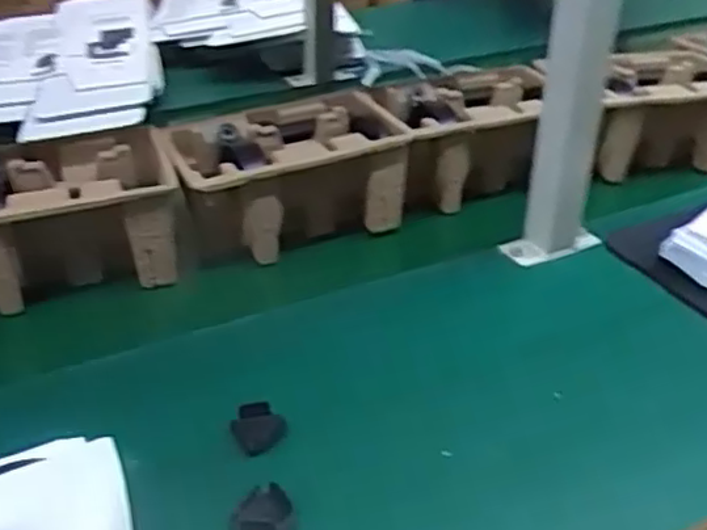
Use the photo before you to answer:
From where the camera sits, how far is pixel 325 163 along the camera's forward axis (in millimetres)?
776

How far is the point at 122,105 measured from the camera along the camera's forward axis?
42.09 inches

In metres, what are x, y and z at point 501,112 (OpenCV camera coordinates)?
(0.156, -0.161, 0.859)

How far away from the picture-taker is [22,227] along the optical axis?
2.247 ft

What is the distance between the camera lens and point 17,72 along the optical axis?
1.158 metres

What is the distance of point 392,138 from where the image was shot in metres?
0.786

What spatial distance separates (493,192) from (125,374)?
487mm

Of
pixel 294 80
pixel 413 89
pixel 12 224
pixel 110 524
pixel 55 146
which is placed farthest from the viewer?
pixel 294 80

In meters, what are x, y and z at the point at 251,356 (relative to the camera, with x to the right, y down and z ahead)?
(-0.083, 0.074, 0.664)

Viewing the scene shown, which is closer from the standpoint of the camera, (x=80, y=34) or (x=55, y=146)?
(x=55, y=146)

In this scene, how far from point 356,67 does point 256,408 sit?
786mm

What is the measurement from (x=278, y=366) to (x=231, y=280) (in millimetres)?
166

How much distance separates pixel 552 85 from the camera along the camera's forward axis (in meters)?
0.838

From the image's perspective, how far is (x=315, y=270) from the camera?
0.802m

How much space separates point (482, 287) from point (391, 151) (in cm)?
15.9

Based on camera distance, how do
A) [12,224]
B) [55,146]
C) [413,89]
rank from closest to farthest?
[12,224]
[55,146]
[413,89]

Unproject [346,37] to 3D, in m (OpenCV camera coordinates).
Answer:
(-0.010, -0.354, 1.273)

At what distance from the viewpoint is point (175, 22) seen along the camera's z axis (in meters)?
1.306

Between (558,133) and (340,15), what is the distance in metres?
0.570

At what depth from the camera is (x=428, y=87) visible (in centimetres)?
92.5

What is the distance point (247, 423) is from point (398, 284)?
232 millimetres

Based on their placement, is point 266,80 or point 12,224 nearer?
point 12,224

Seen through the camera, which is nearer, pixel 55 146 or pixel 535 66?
pixel 55 146
